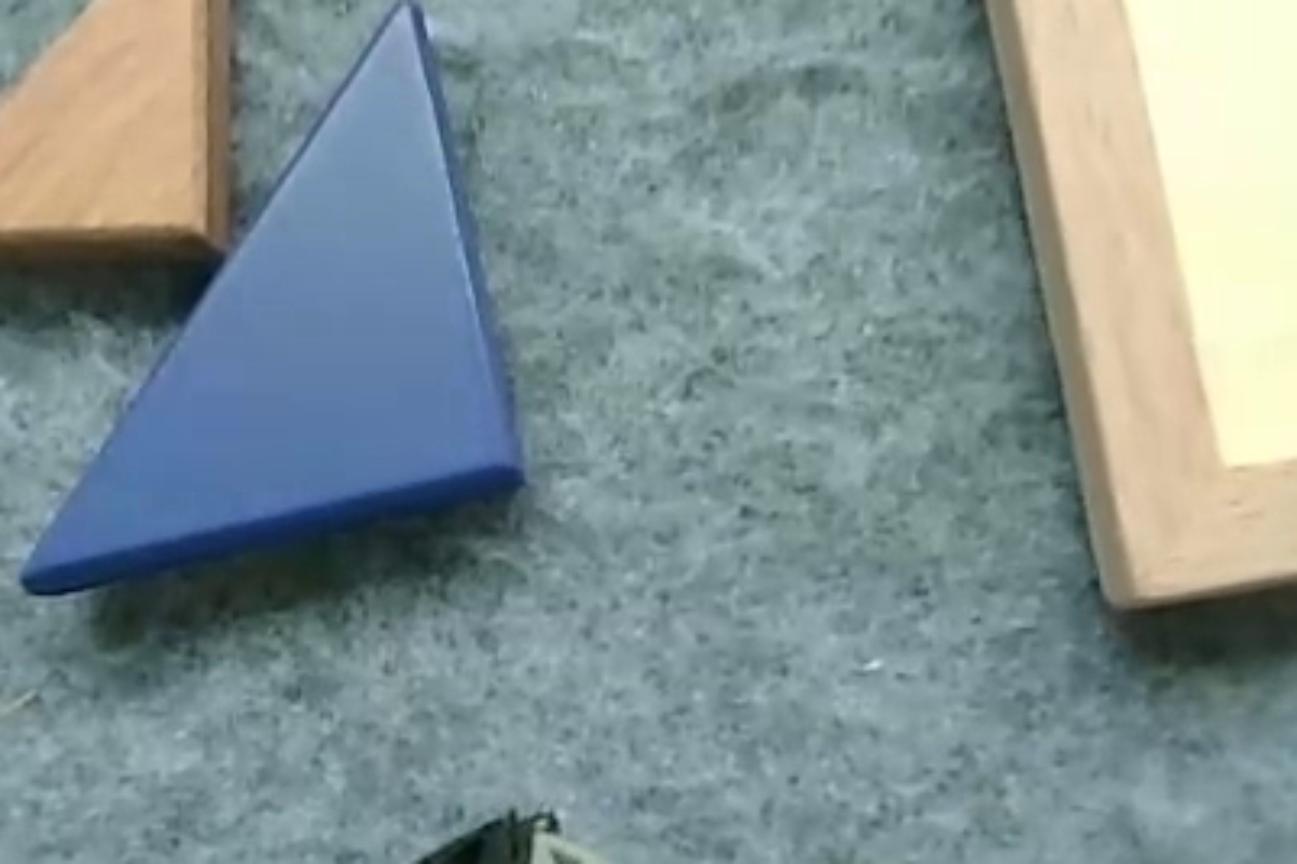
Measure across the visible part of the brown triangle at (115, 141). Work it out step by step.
True size ≈ 2.5 cm
Opposite edges: (33, 65), (225, 244)
Size in the image = sqrt((225 - 33)^2 + (244 - 65)^2) = 262 px
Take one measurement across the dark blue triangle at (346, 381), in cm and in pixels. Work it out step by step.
True size ≈ 3.4 cm
Opposite edges: (208, 289), (509, 490)
Size in the image = sqrt((509 - 208)^2 + (490 - 289)^2) = 362 px
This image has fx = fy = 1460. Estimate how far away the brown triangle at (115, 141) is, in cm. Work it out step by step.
Depth = focal length * true size / size in the image = 1460 * 2.5 / 262 = 13.9 cm
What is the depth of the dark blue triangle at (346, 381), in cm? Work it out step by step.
Depth = focal length * true size / size in the image = 1460 * 3.4 / 362 = 13.7 cm
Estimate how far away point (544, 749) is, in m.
0.14
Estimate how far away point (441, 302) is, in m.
0.13
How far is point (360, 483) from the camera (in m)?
0.13
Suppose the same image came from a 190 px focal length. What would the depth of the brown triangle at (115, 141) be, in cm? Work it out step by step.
Depth = focal length * true size / size in the image = 190 * 2.5 / 262 = 1.8 cm
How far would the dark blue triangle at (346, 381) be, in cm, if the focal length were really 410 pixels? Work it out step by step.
Depth = focal length * true size / size in the image = 410 * 3.4 / 362 = 3.9 cm
